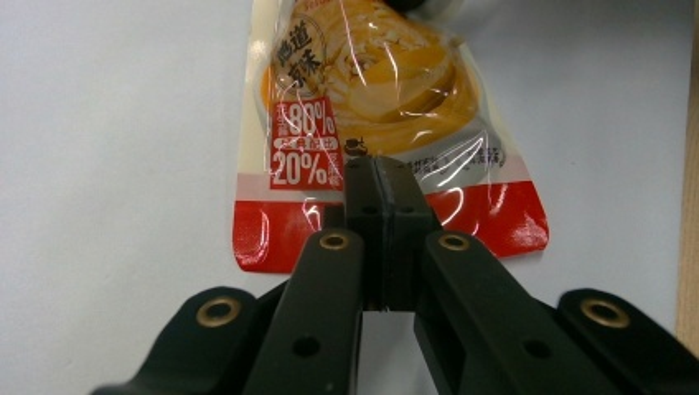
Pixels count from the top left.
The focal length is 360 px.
### How far does the camera sit from pixel <144, 116>? Roughly is fine. Spell it out.
one hundred twenty-nine millimetres

### Length of the straight line joining pixel <94, 206> and pixel <144, 116>? Roughly is fine. Spell it out.
thirty-seven millimetres

### Taking depth into account, what's the distance between pixel <220, 125> and pixel <333, 361>? Roughly is fine. Spell it out.
one hundred four millimetres

### What's the range from the camera to pixel <554, 158>? Roughly is fine. Spell it out.
one hundred thirty millimetres

### delta depth pixel <645, 58> vs pixel <109, 132>? Roughly is fine. Spell it out.
thirty-one millimetres

### From where this photo was taken, how far away is pixel <220, 125>? Roughly is fine. Spell it out.
one hundred twenty-eight millimetres

### Pixel <94, 206> and pixel <333, 361>: which one is nearer to the camera?
pixel <333, 361>

